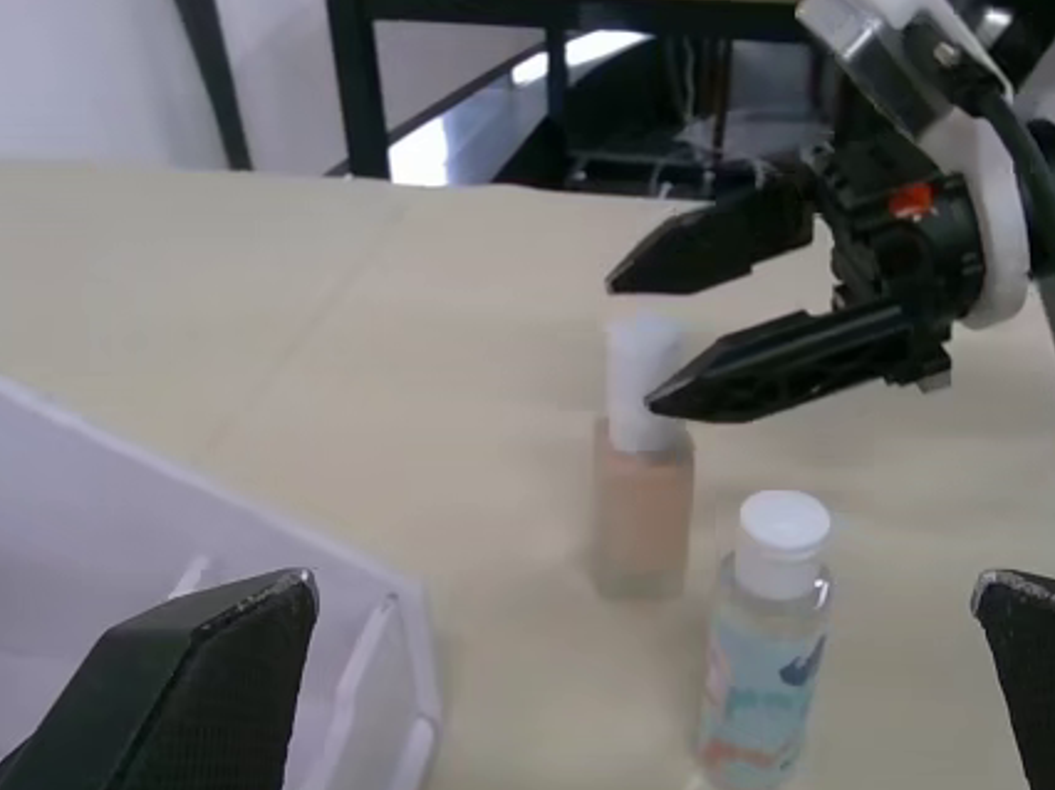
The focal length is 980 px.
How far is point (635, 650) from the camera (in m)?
0.350
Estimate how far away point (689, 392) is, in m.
0.303
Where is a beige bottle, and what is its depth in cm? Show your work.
Pixel: (642, 449)
Opposite edges: (594, 456), (691, 458)
Size in pixels = sqrt((691 - 594)^2 + (458 - 456)^2) = 97 px
Real size: about 3.4 cm
Distance from the camera = focal length * real size / size in pixels = 980 * 3.4 / 97 = 34.4 cm
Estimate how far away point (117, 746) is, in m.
0.064
